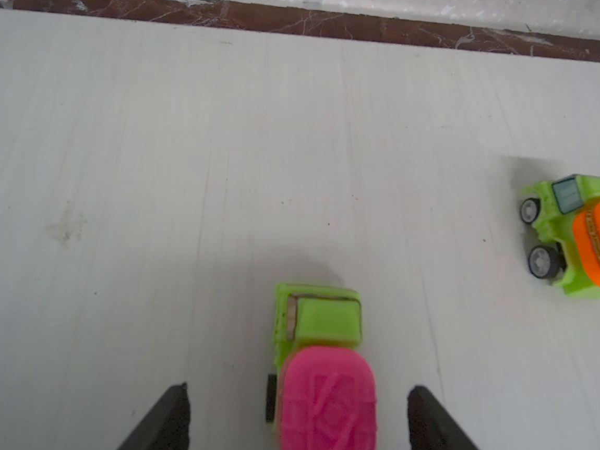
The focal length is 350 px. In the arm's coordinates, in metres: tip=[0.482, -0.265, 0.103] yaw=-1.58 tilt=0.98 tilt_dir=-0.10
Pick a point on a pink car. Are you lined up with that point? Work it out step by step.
Pink car: pixel (327, 417)
Spot straight below the gripper: (300, 411)
Offset right in the image ≈ 0.007 m
Offset up in the image ≈ -0.002 m
Image right, in the arm's axes = (cos(yaw), sin(yaw)) = (cos(-1.58), sin(-1.58)) = (-0.009, -1.000)
Image up, in the arm's axes = (-sin(yaw), cos(yaw)) = (1.000, -0.009)
Move = offset right × image right + offset up × image up = 0.007 × (-0.009, -1.000) + (-0.002) × (1.000, -0.009) = (-0.002, -0.007) m
Goal = tip + move = (0.482, -0.265) + (-0.002, -0.007) = (0.480, -0.272) m
Length of the move = √((-0.002)² + (-0.007)²) = 0.007 m
Lined up (within 0.02 m)? 0.007 < 0.02, so yes
